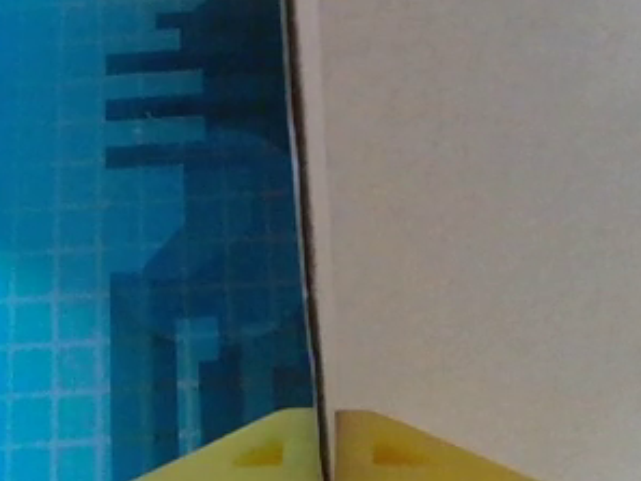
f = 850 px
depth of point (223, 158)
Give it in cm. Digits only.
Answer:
71.5
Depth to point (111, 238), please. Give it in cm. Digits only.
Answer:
70.1
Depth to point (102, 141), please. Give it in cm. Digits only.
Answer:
71.6
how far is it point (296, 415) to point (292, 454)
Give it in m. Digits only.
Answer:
0.008
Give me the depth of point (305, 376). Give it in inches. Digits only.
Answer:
26.9
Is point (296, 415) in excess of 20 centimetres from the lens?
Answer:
No
